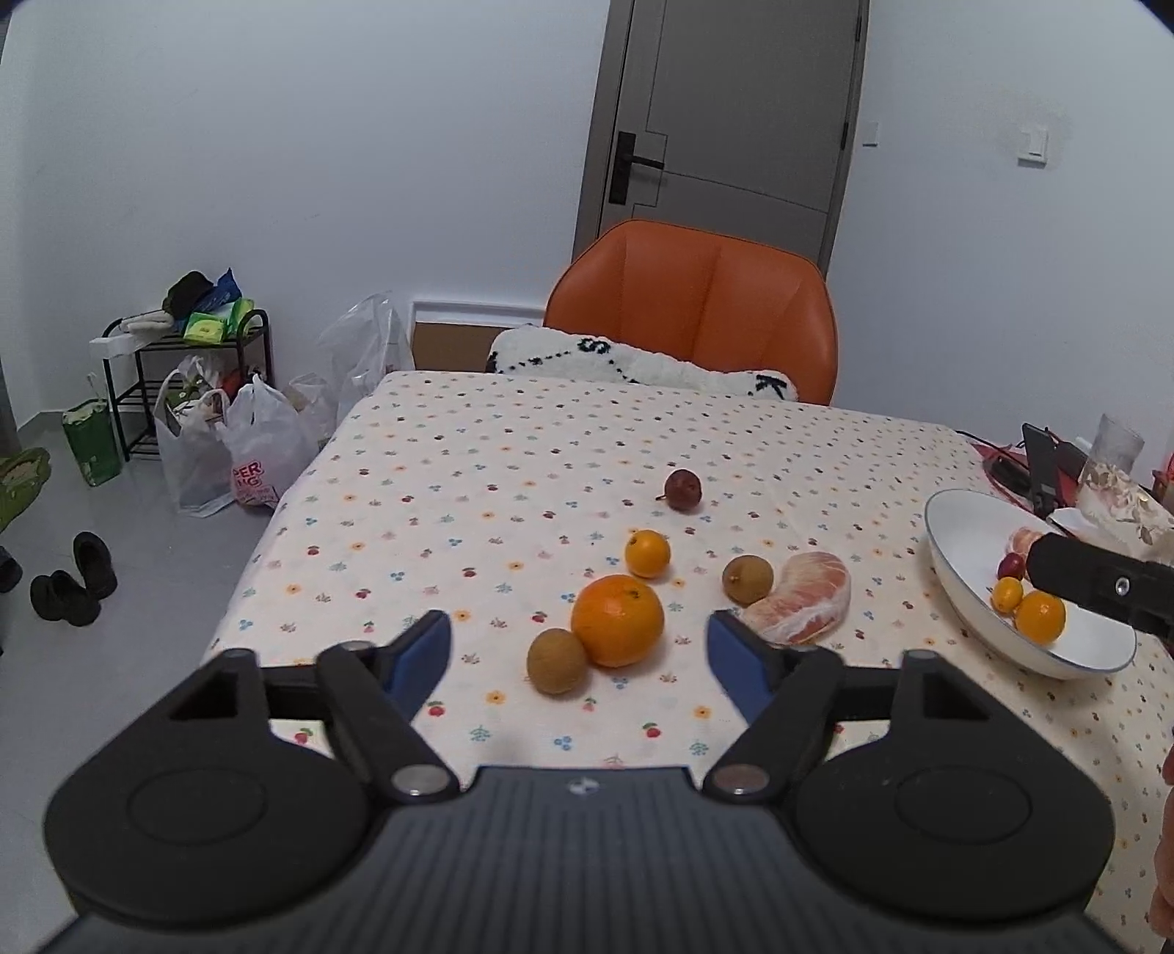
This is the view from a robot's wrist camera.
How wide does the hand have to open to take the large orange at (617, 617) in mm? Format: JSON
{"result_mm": 38}

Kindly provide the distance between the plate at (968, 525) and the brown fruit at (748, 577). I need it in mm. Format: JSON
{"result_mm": 227}

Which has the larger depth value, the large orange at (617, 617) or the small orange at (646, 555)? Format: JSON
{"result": "small orange"}

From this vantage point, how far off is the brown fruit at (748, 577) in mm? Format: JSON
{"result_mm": 272}

